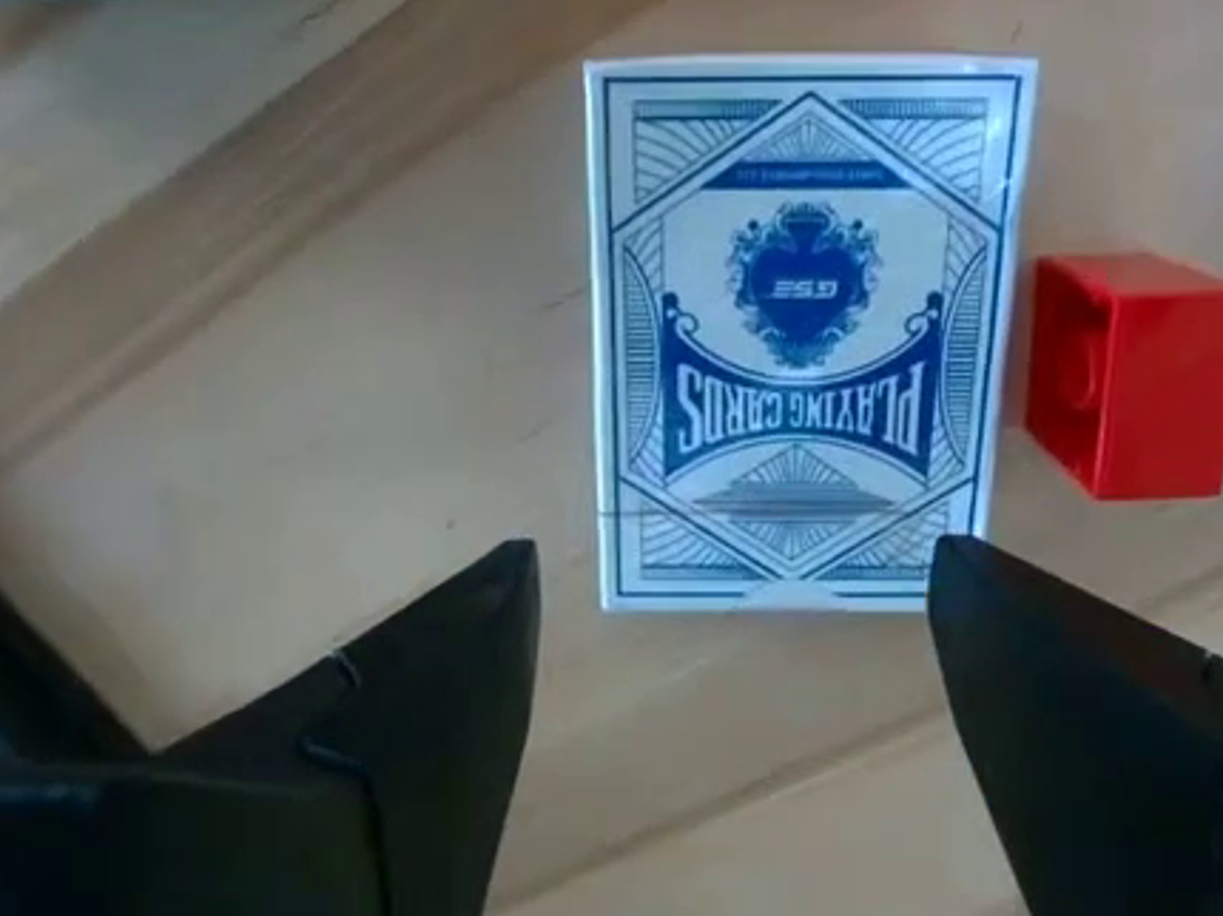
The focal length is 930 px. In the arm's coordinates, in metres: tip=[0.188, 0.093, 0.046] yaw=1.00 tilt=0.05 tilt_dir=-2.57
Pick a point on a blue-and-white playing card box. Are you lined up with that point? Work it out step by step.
Blue-and-white playing card box: pixel (809, 334)
Going straight down, the gripper lands at: (732, 443)
Gap right in the picture ≈ 0.011 m
Gap up in the picture ≈ 0.018 m
Picture right, in the arm's axes = (cos(yaw), sin(yaw)) = (cos(1.00), sin(1.00)) = (0.540, 0.841)
Picture up, in the arm's axes = (-sin(yaw), cos(yaw)) = (-0.841, 0.540)
Move = gap right × picture right + gap up × picture up = 0.011 × (0.540, 0.841) + 0.018 × (-0.841, 0.540) = (-0.009, 0.019) m
Target = tip + move = (0.188, 0.093) + (-0.009, 0.019) = (0.179, 0.112) m
Length of the move = √((-0.009)² + 0.019²) = 0.021 m
Lined up (within 0.02 m)? 0.021 ≥ 0.02, so no
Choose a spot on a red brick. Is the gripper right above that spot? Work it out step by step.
Red brick: pixel (1141, 379)
Going straight down, the gripper lands at: (732, 443)
Gap right in the picture ≈ 0.058 m
Gap up in the picture ≈ 0.015 m
Picture right, in the arm's axes = (cos(yaw), sin(yaw)) = (cos(1.00), sin(1.00)) = (0.540, 0.841)
Picture up, in the arm's axes = (-sin(yaw), cos(yaw)) = (-0.841, 0.540)
Move = gap right × picture right + gap up × picture up = 0.058 × (0.540, 0.841) + 0.015 × (-0.841, 0.540) = (0.019, 0.057) m
Target = tip + move = (0.188, 0.093) + (0.019, 0.057) = (0.207, 0.150) m
Length of the move = √(0.019² + 0.057²) = 0.060 m
Lined up (within 0.02 m)? 0.060 ≥ 0.02, so no
